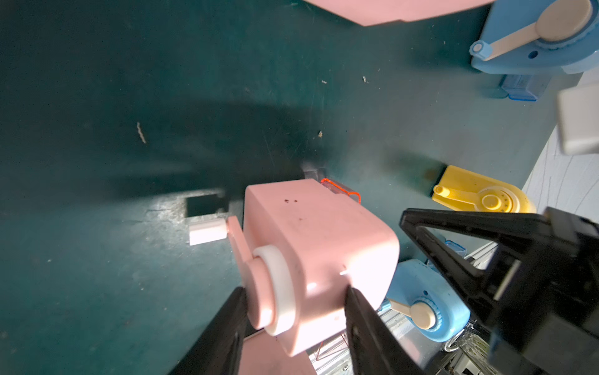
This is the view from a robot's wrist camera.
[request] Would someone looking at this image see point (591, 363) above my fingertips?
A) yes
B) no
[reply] B)
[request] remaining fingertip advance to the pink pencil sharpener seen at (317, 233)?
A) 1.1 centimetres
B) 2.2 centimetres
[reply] A)
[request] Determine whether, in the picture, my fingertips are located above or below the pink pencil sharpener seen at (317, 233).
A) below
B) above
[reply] A)
